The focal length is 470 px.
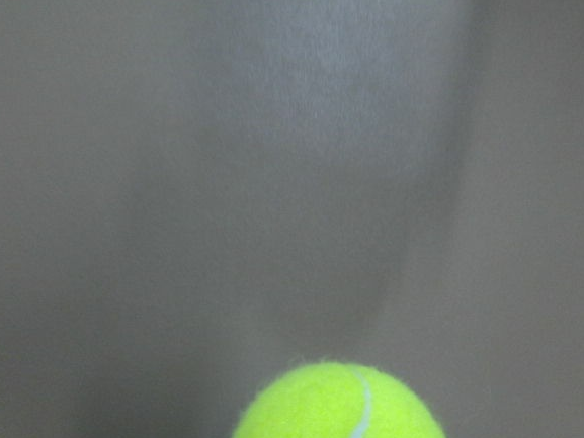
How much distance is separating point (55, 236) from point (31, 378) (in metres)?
0.06

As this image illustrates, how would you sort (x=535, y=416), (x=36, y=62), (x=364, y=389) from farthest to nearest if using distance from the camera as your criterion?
(x=535, y=416) > (x=36, y=62) > (x=364, y=389)

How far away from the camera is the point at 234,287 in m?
0.19

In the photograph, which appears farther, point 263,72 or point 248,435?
point 263,72

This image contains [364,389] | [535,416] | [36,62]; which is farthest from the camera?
[535,416]

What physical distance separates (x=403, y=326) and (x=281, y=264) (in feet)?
0.19

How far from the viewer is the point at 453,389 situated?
0.20 m

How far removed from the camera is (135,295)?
0.19m

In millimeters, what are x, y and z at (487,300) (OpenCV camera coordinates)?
(86, 36, 205)

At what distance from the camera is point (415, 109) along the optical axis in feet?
0.66

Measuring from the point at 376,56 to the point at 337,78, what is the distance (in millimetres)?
20

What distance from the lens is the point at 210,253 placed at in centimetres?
19.0

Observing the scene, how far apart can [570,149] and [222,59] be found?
15.9 centimetres

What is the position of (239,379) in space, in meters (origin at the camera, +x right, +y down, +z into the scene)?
(-0.021, 0.066, 0.191)

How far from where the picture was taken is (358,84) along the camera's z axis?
19.6cm

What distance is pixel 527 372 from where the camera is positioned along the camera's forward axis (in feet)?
0.68

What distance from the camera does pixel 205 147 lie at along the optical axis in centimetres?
18.8

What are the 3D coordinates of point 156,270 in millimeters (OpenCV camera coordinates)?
(-54, 21, 187)

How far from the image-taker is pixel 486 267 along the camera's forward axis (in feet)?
0.67

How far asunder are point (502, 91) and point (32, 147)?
197 mm

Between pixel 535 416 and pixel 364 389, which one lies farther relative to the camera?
pixel 535 416

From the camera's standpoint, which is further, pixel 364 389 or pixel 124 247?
pixel 124 247

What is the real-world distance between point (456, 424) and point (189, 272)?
13.2 cm
